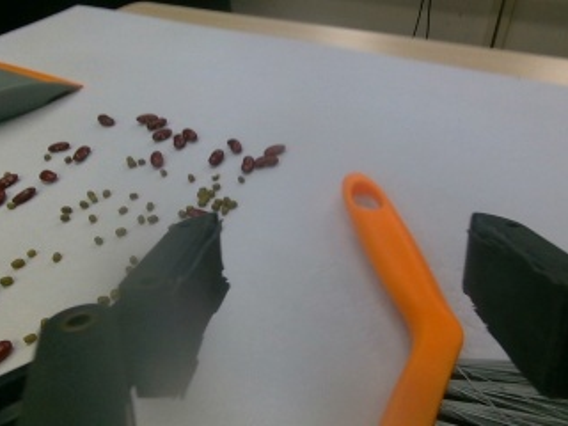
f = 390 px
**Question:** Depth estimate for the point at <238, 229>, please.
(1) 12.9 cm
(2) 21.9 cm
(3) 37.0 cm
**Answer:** (2)

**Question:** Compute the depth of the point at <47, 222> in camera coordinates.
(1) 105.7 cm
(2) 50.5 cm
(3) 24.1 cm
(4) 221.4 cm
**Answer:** (3)

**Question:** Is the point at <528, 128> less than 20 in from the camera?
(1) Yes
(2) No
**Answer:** (1)

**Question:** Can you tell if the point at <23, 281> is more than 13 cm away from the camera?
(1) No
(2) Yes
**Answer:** (2)

